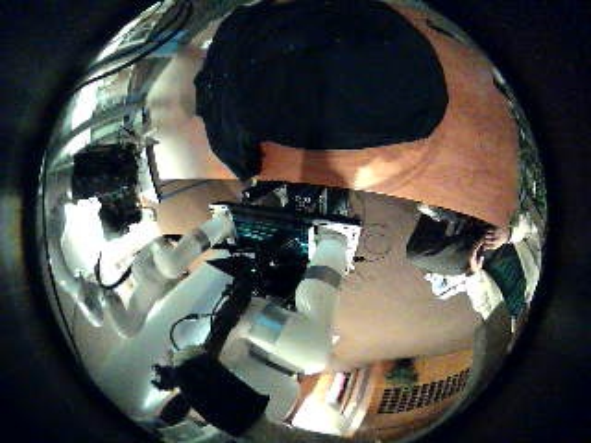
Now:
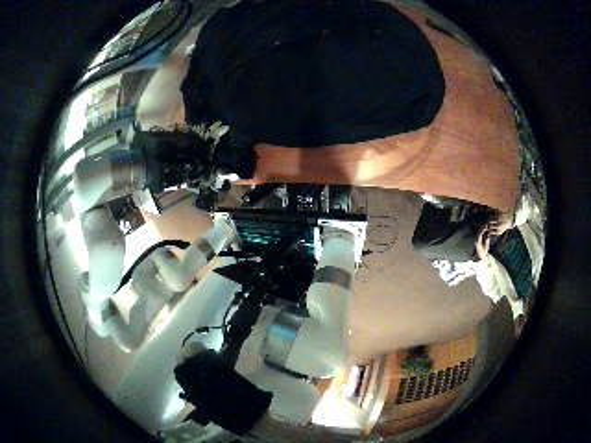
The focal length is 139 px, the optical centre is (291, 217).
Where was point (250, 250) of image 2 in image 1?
[245, 244]
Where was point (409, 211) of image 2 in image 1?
[405, 221]
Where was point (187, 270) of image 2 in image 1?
[181, 258]
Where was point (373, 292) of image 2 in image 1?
[363, 300]
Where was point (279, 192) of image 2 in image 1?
[279, 192]
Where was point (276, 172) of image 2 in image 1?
[278, 171]
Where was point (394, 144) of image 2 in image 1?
[393, 153]
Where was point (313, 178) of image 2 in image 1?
[313, 179]
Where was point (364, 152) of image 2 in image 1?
[364, 158]
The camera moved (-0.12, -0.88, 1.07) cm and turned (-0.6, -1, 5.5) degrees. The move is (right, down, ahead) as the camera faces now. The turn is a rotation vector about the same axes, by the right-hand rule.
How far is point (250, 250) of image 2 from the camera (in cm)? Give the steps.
In image 1: (245, 244)
Lens distortion: small
With the camera's turn undone = (245, 244) rotated by (0.6, 1, -5.5) degrees = (250, 246)
Shift in y = 246 - 250 = -4 px, too small to triangulate
Depth ≈ 58.8 cm
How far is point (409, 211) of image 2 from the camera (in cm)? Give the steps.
In image 1: (405, 221)
Lens distortion: too large to triangulate
Depth ≈ 87.8 cm
